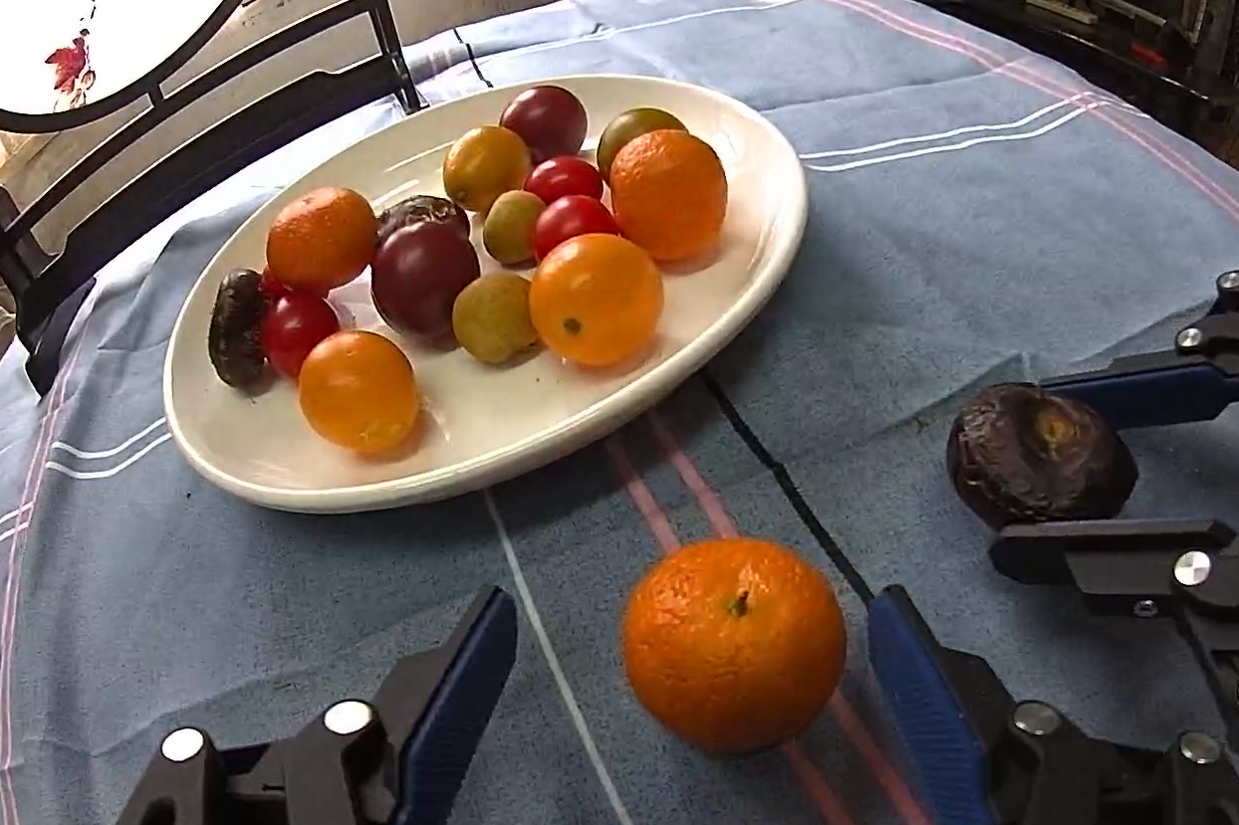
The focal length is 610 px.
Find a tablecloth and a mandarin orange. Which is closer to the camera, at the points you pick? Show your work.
Tablecloth: pixel (999, 236), depth ≈ 21.8 cm
Mandarin orange: pixel (735, 644), depth ≈ 10.2 cm
Compare the depths: 10.2 < 21.8
Answer: mandarin orange
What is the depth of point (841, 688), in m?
0.12
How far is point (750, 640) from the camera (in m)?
0.10
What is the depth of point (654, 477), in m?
0.16
